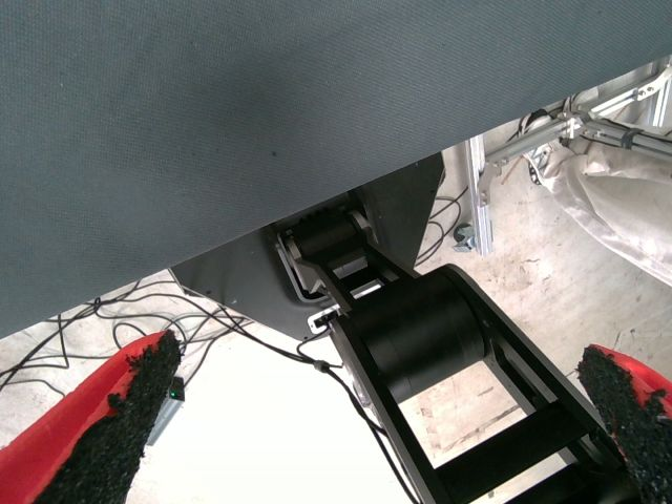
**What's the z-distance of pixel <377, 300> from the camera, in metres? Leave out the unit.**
0.504

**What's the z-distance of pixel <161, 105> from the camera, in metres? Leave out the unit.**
0.134

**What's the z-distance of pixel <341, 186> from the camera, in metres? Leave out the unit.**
0.174

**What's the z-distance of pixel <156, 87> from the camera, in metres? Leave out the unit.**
0.131

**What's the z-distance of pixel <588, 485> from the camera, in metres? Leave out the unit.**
0.362

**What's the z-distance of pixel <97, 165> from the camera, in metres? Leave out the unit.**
0.135

